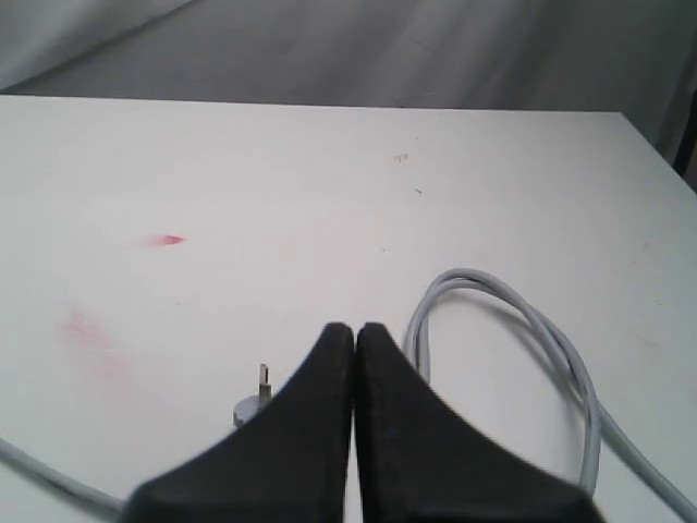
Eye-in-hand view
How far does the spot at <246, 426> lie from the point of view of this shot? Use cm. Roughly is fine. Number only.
7
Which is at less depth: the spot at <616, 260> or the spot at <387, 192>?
spot at <616, 260>
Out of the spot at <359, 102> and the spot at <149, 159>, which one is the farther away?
spot at <359, 102>
